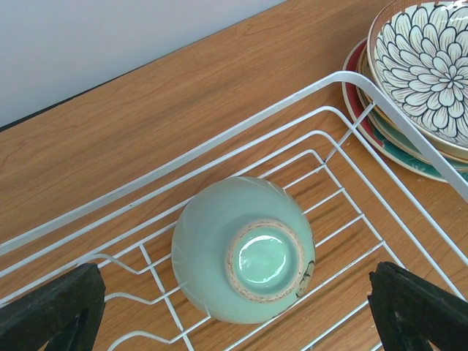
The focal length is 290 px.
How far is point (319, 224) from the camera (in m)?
0.288
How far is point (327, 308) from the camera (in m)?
0.258
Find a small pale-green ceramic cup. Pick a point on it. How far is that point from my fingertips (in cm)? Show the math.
Where the fingertips would meet: at (235, 281), depth: about 9.5 cm
Small pale-green ceramic cup: at (244, 248), depth: about 18.4 cm
Ahead = object depth - fingertip depth = 18.4 - 9.5 = 8.9 cm
Right of the fingertips: about 0.7 cm
Down from the fingertips: about 1.1 cm
Straight-line distance = sqrt(ahead^2 + right^2 + down^2) = sqrt(8.9^2 + 0.7^2 + 1.1^2) = 9.0 cm
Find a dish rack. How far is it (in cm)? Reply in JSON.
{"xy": [455, 180], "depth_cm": 18.1}
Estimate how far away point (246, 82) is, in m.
0.355
